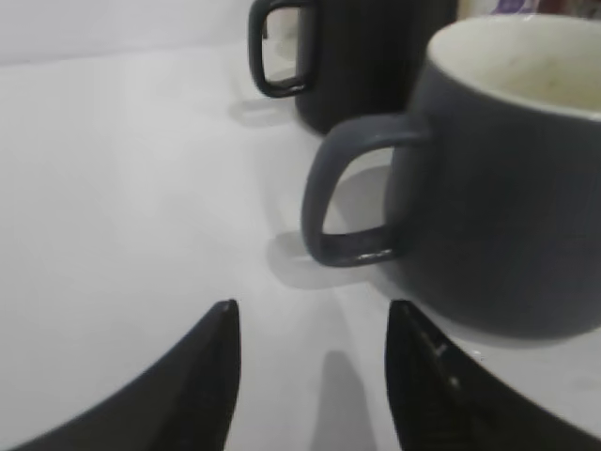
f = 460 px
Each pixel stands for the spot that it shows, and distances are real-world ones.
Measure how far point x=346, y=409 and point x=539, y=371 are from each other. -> Around 2.4 inches.
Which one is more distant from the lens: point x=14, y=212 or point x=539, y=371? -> Point x=14, y=212.
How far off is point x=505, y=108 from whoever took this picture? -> Around 4.5 inches.
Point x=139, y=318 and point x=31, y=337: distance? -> Around 1.4 inches.
